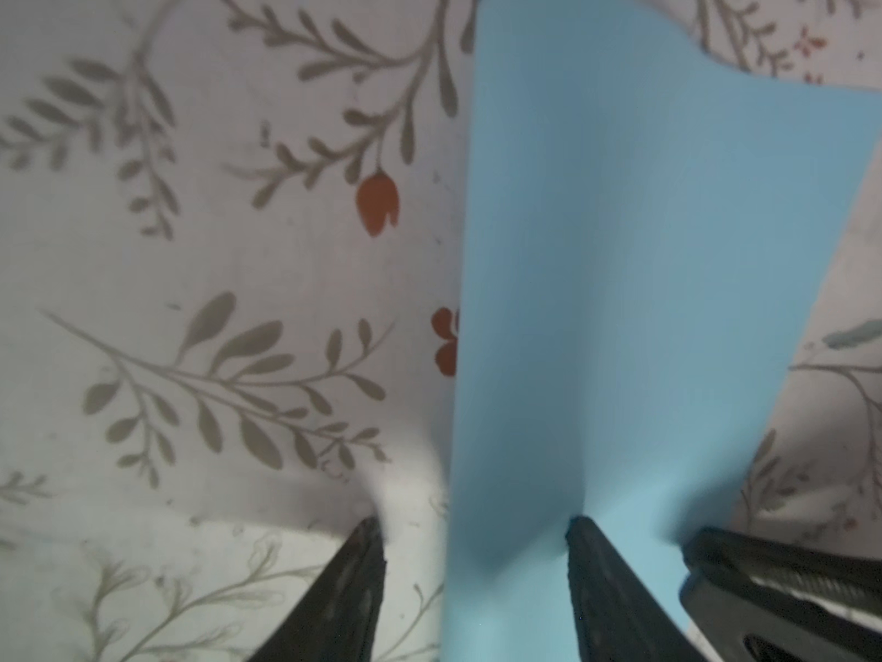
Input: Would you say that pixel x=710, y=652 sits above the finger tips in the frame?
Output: No.
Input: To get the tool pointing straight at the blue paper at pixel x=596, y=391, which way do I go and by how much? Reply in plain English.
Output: That's 3.0 cm to the right and 3.3 cm up.
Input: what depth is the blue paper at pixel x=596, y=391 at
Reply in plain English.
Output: Somewhere near 9.1 cm.
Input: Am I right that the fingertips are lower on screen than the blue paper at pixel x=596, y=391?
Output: Yes.
